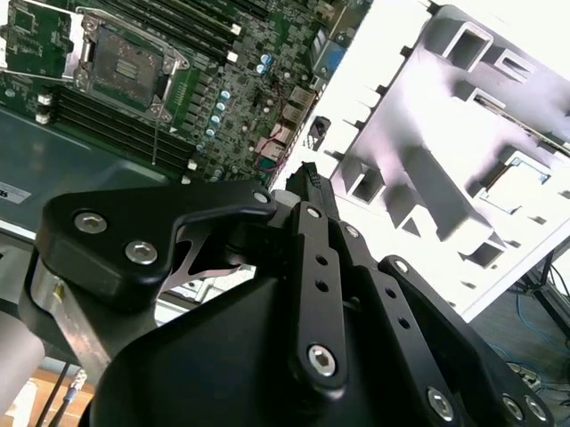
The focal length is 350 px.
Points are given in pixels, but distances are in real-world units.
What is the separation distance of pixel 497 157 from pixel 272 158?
240 mm

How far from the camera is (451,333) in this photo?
0.096 metres

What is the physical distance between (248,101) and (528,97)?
270mm

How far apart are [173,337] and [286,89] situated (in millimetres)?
298

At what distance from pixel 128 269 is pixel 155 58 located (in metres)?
0.301

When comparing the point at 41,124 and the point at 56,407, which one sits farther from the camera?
the point at 56,407

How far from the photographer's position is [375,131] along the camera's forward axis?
1.187ft

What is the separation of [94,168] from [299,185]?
0.887 ft

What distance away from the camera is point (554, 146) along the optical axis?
339 mm

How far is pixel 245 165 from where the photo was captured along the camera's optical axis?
14.65 inches

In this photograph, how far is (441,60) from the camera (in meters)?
0.324

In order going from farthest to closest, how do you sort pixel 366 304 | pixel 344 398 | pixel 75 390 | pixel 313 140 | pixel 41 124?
pixel 75 390 > pixel 41 124 > pixel 313 140 > pixel 366 304 > pixel 344 398

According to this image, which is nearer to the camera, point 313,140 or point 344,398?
point 344,398

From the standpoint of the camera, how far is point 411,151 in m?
0.372

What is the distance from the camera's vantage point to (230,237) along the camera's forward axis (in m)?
0.108

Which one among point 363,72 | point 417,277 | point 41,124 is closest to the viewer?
point 417,277

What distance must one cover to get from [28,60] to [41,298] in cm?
34.4

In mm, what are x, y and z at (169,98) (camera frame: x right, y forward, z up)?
(-110, 337, 108)

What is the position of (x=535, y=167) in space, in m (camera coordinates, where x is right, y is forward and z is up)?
(0.261, 0.362, 0.045)

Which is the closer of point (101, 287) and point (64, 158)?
point (101, 287)

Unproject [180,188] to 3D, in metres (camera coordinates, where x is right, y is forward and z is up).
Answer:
(-0.029, 0.100, 0.006)

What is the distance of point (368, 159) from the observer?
37.9cm

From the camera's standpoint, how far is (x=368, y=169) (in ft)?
1.225
